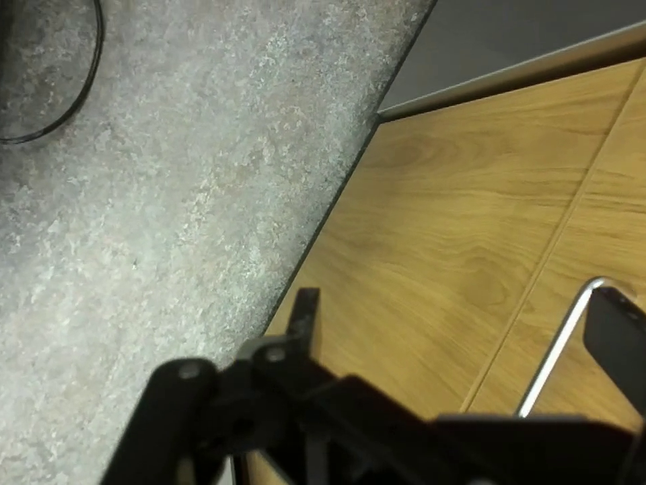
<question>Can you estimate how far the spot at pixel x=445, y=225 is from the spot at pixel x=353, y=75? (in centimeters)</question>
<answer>Estimated: 58.8 centimeters.</answer>
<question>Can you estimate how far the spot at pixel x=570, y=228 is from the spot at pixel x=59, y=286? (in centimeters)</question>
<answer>Estimated: 86.6 centimeters.</answer>
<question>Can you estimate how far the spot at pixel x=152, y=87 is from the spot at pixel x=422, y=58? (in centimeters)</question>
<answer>Estimated: 47.8 centimeters.</answer>
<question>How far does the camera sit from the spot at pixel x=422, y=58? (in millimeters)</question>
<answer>That's 793 millimeters.</answer>
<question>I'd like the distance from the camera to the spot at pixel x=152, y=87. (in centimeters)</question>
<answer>About 90.3 centimeters.</answer>
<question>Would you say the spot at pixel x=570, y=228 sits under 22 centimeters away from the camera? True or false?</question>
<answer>false</answer>
